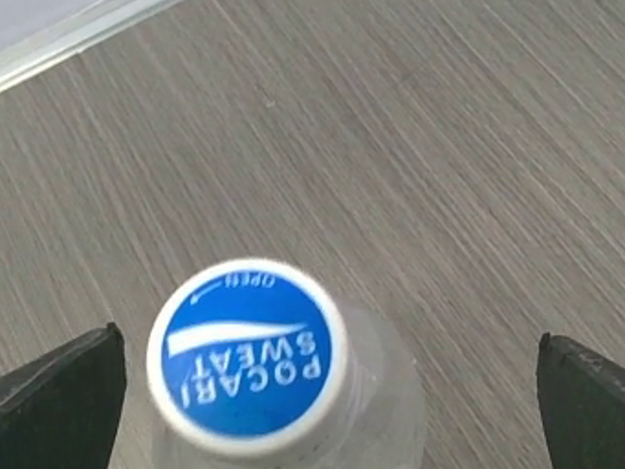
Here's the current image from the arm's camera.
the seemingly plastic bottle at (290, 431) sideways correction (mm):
4 to the left
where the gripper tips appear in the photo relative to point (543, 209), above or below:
below
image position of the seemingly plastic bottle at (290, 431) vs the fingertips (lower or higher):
lower
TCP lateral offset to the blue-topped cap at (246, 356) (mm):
10 to the left
